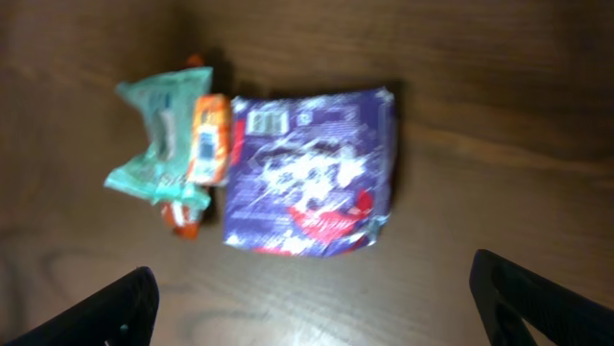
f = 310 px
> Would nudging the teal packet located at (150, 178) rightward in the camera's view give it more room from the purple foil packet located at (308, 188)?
no
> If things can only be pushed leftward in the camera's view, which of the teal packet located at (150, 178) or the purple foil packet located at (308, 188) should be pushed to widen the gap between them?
the teal packet
